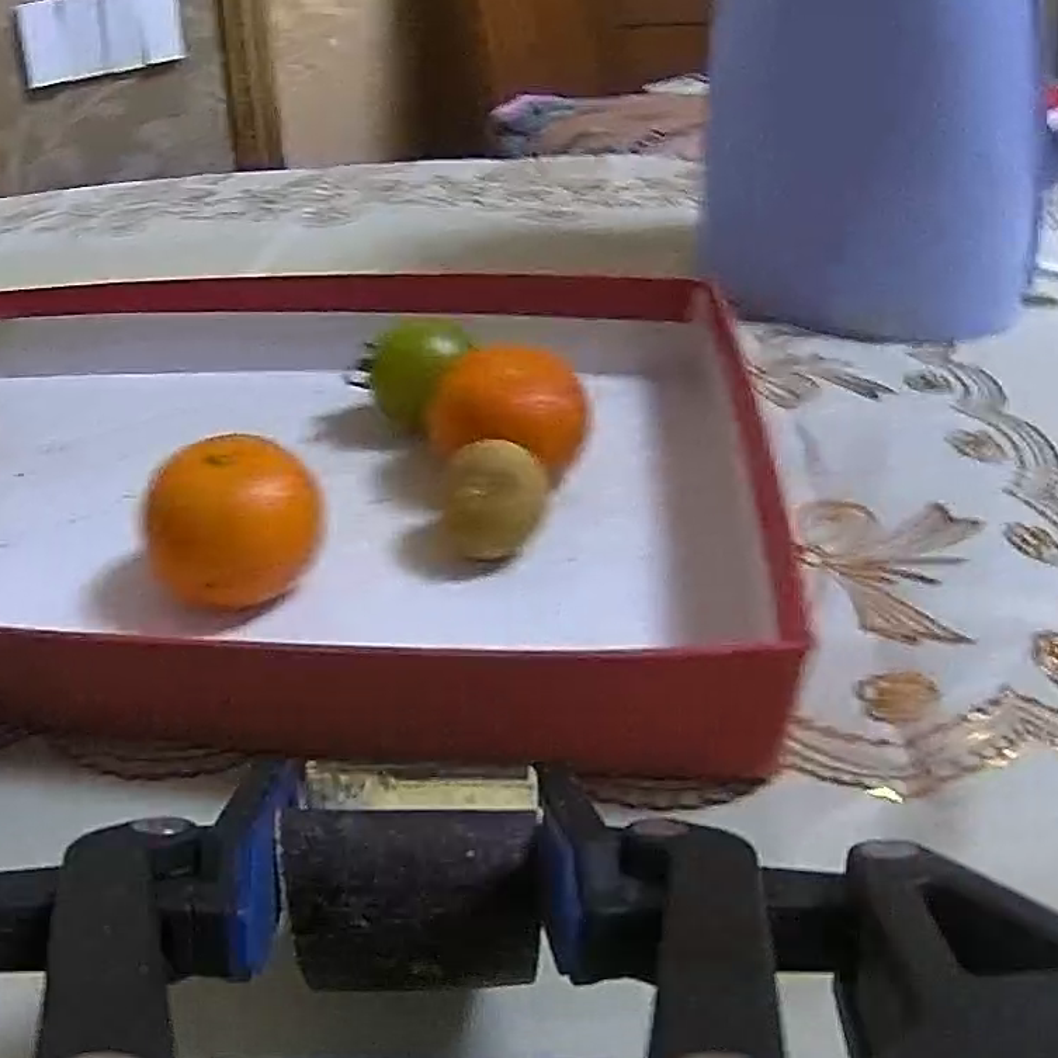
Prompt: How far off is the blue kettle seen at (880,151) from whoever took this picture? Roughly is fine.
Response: Around 0.34 meters

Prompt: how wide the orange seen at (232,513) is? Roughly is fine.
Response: Around 0.04 meters

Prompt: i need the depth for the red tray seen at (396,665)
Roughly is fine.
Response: Around 0.18 meters

